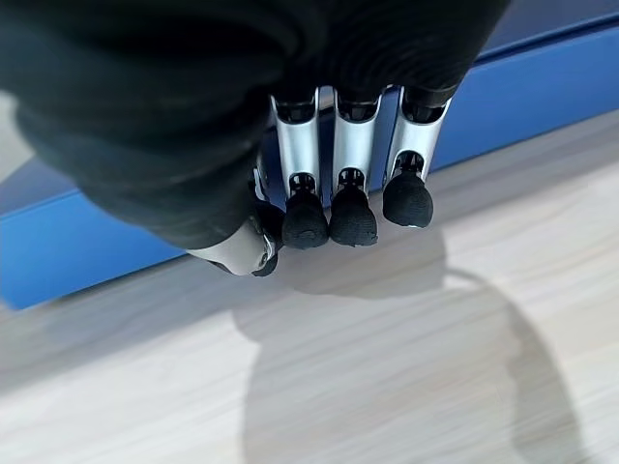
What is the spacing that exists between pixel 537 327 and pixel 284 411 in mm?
108

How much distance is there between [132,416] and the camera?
0.453 ft

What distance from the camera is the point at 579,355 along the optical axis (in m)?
0.112

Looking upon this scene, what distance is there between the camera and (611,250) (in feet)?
0.461

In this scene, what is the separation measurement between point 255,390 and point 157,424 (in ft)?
0.149

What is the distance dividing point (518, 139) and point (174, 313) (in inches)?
9.10

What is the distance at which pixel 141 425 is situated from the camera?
134 millimetres

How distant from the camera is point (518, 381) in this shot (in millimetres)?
111

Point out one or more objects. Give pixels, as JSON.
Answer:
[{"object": "blue folder", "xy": [543, 91]}]

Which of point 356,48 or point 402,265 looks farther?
point 402,265

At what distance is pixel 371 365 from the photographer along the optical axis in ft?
0.421

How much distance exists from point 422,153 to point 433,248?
0.063 metres

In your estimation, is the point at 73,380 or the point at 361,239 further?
the point at 73,380

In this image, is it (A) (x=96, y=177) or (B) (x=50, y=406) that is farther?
(B) (x=50, y=406)

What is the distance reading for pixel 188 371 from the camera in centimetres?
14.9

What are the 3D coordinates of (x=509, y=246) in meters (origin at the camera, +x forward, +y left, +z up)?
(0.155, -0.108, 0.000)

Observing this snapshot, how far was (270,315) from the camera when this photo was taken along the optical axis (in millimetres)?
160

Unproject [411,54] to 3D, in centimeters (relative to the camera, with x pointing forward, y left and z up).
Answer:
(6.8, -2.6, 4.3)
